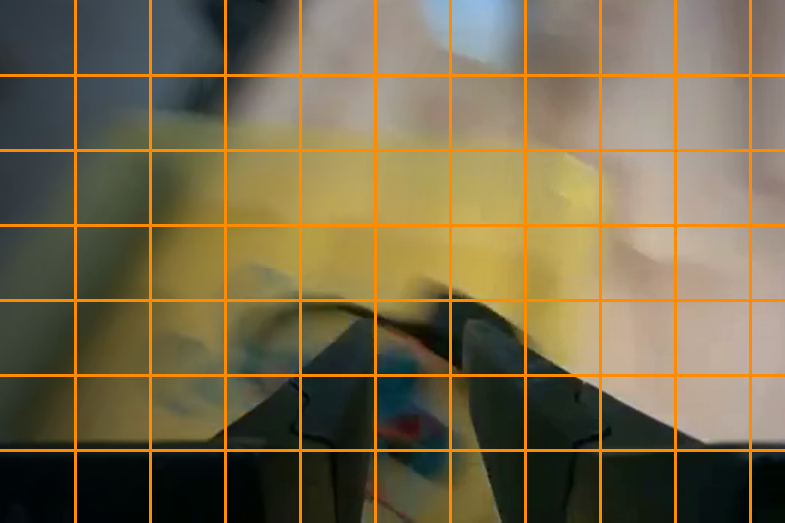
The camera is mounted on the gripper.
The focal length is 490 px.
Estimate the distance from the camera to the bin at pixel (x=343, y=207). about 26.8 cm
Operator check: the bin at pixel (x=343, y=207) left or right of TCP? left
